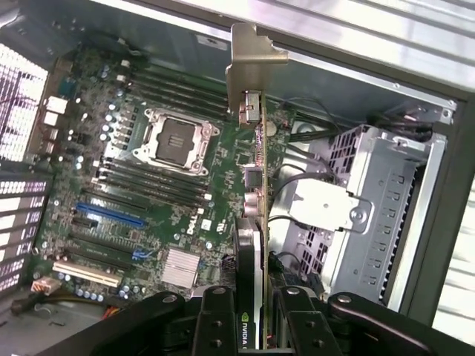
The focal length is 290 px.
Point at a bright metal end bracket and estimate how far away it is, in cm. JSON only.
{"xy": [254, 55], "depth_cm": 12.8}
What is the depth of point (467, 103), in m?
0.250
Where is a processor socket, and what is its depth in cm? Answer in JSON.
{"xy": [177, 137], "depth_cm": 38.6}
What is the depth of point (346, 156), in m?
0.346
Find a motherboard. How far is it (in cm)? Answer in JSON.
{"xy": [154, 157], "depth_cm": 38.4}
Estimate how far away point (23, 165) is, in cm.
34.5
